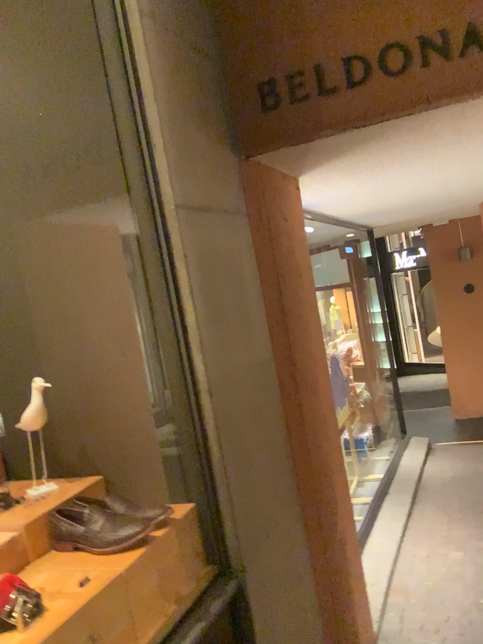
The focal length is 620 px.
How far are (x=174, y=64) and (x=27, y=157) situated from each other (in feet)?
1.61

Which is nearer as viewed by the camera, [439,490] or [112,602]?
[112,602]

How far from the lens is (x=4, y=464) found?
1881 mm

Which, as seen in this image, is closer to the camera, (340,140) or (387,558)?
(340,140)

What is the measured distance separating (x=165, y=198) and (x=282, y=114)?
0.63m

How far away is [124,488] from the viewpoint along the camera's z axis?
1.79 metres

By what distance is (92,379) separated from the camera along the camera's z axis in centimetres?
178

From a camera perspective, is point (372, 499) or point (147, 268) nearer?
point (147, 268)

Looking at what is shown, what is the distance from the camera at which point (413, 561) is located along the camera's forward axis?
3692mm

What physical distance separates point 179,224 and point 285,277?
2.71ft

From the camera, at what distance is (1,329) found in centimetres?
189

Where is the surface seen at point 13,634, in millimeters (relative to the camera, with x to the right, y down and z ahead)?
(-418, 572, 1140)

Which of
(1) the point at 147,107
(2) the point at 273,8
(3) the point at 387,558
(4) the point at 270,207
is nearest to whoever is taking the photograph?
(1) the point at 147,107

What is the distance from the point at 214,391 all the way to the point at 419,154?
1524mm

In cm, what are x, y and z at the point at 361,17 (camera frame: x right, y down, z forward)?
(37, -94, 192)

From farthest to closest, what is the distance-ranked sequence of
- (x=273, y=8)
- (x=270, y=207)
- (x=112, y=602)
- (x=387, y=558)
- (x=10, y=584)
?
(x=387, y=558) → (x=270, y=207) → (x=273, y=8) → (x=112, y=602) → (x=10, y=584)

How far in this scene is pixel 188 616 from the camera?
59.7 inches

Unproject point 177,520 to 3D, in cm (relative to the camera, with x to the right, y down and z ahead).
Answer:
(-17, 51, 161)

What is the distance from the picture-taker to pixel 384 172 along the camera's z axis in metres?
2.97

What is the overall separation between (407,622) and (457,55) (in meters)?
2.51

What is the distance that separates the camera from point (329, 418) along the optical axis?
2526mm

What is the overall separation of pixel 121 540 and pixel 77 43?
1288mm

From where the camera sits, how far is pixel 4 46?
5.77 ft
